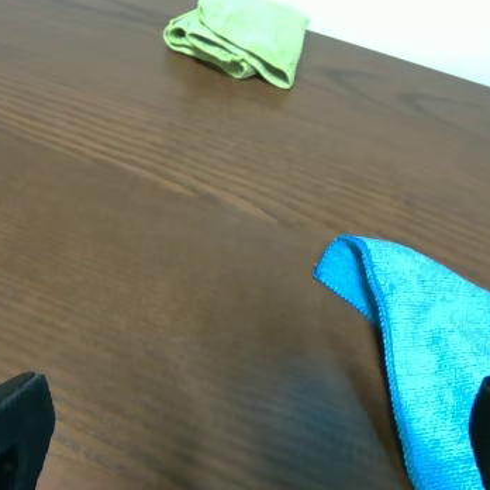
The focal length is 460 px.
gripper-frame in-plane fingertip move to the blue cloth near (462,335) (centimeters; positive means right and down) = [+11.5, +9.0]
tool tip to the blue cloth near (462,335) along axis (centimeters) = 13.6
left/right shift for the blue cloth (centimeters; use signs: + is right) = +11.5
